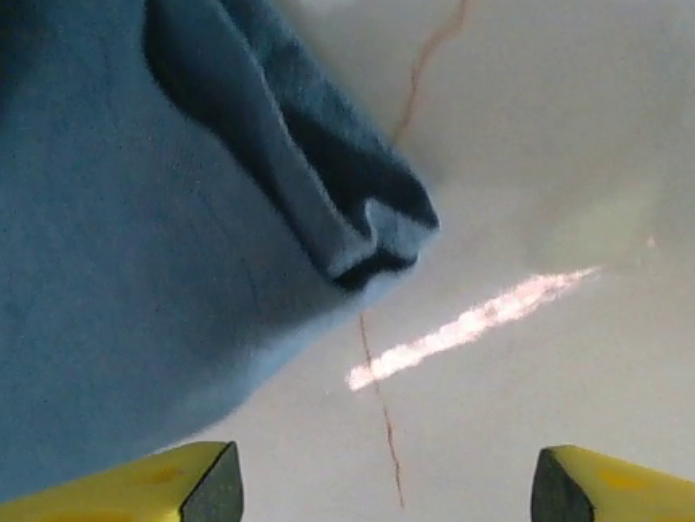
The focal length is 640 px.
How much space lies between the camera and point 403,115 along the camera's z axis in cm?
9.6

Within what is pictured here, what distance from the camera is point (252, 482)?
0.156 metres

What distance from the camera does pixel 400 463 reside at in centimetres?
14.1

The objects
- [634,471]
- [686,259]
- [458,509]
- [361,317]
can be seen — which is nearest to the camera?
[634,471]

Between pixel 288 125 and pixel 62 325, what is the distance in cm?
6.8

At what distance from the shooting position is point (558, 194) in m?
0.098

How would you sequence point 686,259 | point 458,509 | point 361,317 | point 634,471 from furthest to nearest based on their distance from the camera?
1. point 458,509
2. point 361,317
3. point 686,259
4. point 634,471

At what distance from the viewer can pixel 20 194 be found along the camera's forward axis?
0.382ft

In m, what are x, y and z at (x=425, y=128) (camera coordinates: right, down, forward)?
(0.012, -0.020, 0.097)

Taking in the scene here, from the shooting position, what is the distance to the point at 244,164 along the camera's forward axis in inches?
3.97

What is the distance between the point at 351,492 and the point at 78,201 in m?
0.089

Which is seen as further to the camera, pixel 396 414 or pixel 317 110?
pixel 396 414

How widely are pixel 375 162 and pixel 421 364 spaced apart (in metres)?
0.045

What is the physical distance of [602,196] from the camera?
9.7cm

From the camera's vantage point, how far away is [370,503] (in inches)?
5.96

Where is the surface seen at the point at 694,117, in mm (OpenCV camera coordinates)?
(49, -20, 87)

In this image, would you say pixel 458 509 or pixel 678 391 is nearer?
pixel 678 391

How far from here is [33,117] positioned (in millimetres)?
107

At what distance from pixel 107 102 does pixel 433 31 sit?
2.07 inches

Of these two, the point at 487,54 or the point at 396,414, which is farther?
the point at 396,414

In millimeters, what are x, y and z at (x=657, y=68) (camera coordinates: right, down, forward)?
(43, -27, 85)

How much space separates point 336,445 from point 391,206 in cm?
6.5

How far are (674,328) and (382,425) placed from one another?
2.42 inches
